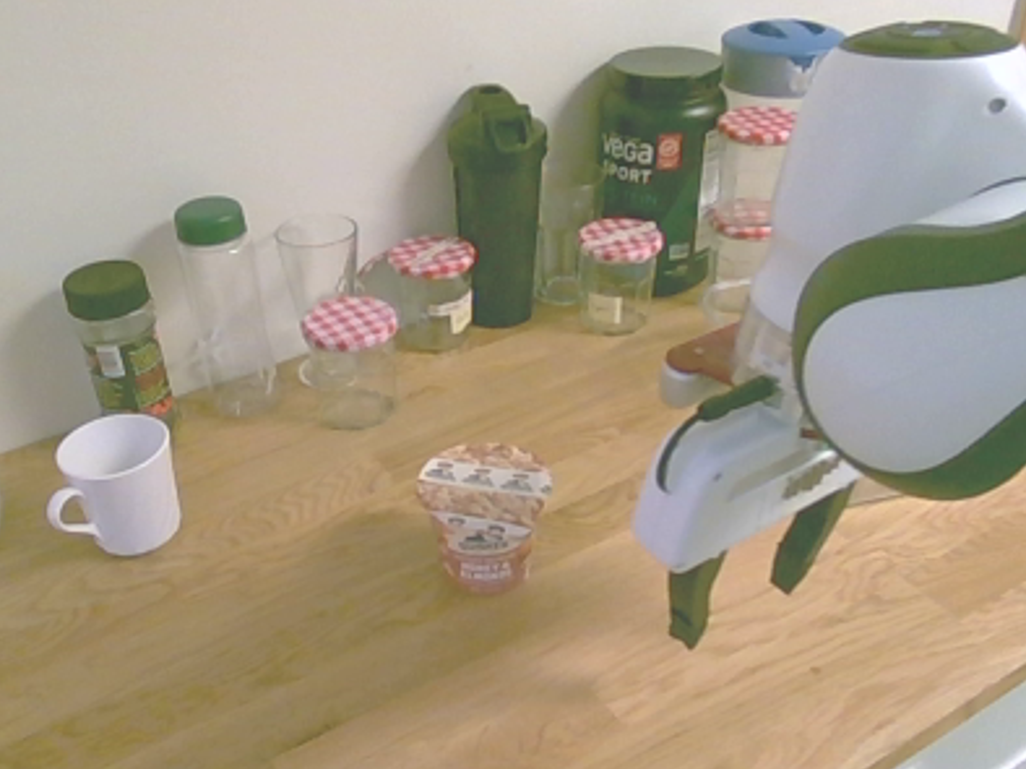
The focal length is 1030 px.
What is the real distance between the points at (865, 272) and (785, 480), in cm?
20.0
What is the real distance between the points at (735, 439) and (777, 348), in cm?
4.7
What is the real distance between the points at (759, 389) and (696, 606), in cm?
14.7
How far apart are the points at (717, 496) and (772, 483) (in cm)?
4.4
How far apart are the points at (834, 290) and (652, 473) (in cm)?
16.4
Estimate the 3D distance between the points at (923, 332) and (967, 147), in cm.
11.8
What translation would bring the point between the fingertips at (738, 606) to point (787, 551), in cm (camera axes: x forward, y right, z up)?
0.4, 3.2, 3.4
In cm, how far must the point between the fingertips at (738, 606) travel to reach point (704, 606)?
6.4
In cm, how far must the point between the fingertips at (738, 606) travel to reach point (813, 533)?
6.5
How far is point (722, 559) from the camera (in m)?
0.569
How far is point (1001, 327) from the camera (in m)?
0.325
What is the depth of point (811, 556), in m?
0.637
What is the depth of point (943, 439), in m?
0.348
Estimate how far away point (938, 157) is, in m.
0.412
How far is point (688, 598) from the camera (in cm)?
59.4
